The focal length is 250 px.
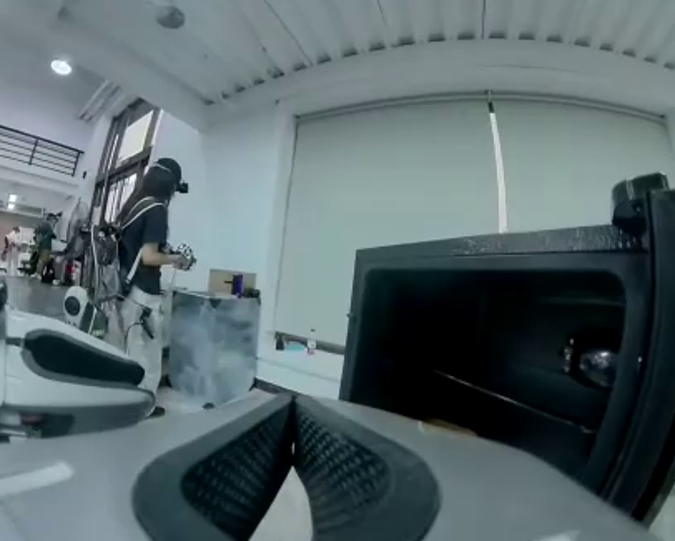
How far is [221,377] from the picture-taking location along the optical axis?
159.2 cm

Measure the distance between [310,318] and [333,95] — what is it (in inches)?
77.10

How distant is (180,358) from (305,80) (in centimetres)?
254.6

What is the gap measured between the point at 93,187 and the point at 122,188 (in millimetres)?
2046

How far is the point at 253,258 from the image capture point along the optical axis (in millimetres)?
2106

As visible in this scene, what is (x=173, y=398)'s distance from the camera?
1.492m

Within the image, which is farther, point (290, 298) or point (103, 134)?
point (103, 134)

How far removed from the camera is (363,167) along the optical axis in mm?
2003

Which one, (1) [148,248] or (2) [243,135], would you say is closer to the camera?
(1) [148,248]

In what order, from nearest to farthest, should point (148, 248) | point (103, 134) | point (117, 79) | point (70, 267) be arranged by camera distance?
point (148, 248)
point (117, 79)
point (70, 267)
point (103, 134)

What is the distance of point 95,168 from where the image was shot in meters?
4.344

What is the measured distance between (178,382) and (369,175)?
2236mm

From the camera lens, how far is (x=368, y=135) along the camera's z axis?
1.999 meters

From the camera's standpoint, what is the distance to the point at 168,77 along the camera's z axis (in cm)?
179.7

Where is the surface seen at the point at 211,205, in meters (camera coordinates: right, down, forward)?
(-1.272, -0.680, 2.325)

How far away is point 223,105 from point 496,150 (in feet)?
8.568

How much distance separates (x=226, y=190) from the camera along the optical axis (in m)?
2.264

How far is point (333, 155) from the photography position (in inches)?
82.68

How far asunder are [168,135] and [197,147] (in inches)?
33.01

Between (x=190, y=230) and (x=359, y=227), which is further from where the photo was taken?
(x=190, y=230)

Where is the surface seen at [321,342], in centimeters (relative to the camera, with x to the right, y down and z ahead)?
(-12.2, 59.2, 203.1)

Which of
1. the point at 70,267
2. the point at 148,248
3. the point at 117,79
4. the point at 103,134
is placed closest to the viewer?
the point at 148,248

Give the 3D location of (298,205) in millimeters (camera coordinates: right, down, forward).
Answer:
(-339, -582, 2181)
